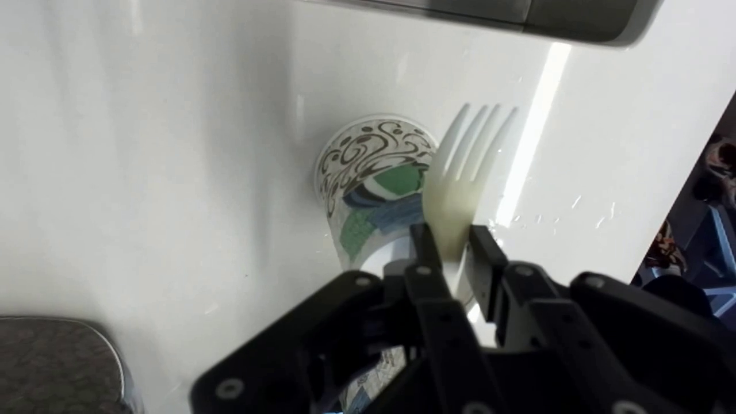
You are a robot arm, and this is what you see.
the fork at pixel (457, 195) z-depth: 17.2 cm
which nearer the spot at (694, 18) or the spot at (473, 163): the spot at (473, 163)
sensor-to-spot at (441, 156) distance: 17.9 cm
